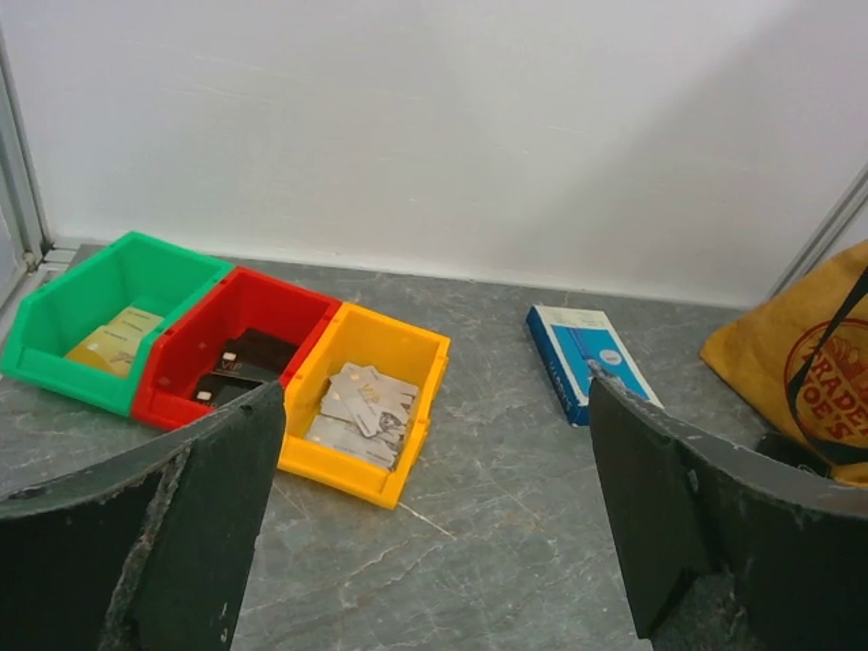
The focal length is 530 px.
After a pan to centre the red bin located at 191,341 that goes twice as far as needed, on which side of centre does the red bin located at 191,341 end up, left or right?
right
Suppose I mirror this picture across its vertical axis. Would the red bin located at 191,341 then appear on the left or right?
right
